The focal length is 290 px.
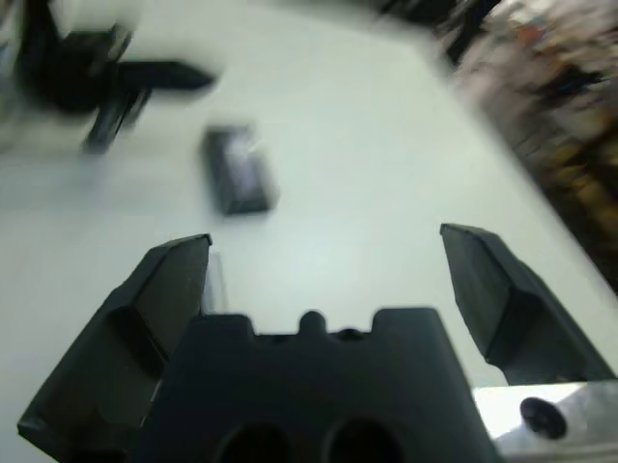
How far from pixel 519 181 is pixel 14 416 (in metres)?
0.658

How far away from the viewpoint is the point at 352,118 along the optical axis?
43.4 cm

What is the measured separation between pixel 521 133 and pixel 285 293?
3074 millimetres

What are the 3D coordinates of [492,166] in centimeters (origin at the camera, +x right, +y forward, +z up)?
(29.8, 49.1, 13.9)

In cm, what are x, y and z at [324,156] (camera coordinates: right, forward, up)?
(0.7, 37.1, 11.8)

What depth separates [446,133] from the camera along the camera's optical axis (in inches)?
19.64

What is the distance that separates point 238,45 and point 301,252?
0.365 metres

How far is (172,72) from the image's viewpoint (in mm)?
221

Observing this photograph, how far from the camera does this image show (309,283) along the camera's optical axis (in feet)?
0.894

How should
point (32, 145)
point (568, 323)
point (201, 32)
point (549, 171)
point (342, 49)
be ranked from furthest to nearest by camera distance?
point (549, 171) > point (342, 49) > point (201, 32) > point (32, 145) > point (568, 323)

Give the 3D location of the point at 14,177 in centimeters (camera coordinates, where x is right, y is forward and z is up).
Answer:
(-26.2, 23.8, 6.0)

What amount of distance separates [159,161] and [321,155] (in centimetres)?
18.5

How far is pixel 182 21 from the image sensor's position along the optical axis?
16.91 inches

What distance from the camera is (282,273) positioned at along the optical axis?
270 millimetres

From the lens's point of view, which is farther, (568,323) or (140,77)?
(140,77)

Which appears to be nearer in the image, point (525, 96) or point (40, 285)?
point (40, 285)

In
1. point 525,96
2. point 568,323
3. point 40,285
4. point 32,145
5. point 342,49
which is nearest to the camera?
point 568,323

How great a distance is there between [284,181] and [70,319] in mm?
226

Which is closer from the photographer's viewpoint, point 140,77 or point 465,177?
point 140,77

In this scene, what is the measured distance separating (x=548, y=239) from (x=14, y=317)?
60.9cm

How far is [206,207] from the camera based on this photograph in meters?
0.280

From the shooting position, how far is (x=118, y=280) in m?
0.223

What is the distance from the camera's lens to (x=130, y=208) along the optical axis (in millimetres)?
256
